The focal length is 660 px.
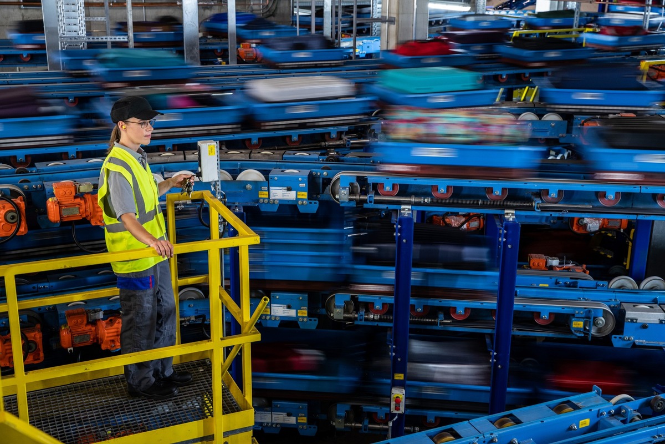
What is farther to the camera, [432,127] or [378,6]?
[378,6]

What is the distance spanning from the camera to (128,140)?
141 inches

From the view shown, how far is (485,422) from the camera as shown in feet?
13.2

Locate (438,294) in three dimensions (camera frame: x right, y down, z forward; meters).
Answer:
(0.87, 0.59, 5.35)

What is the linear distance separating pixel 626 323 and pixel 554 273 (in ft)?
2.36

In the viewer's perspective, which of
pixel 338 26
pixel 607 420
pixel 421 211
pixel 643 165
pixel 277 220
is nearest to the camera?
pixel 607 420

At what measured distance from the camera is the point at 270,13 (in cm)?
2000

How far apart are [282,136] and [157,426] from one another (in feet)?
18.6

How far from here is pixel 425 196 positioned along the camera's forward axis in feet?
16.6

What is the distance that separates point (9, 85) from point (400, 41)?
660 centimetres

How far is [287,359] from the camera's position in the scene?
575 centimetres

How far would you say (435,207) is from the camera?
501 cm

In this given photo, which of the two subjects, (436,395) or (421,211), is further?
(421,211)

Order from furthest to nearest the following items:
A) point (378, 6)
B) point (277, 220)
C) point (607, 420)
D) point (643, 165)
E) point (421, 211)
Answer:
point (378, 6) → point (421, 211) → point (277, 220) → point (643, 165) → point (607, 420)

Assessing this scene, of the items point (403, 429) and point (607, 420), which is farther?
point (403, 429)

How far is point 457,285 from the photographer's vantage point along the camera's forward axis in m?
5.40

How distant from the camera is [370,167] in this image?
5641 millimetres

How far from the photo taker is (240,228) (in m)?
3.53

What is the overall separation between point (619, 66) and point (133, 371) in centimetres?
648

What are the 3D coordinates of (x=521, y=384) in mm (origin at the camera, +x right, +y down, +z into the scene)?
(1588, 1361, 5504)

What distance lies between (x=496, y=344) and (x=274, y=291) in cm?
185

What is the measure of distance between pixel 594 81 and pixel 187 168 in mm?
4424

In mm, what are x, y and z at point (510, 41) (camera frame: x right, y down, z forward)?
(3197, -3237, 11805)
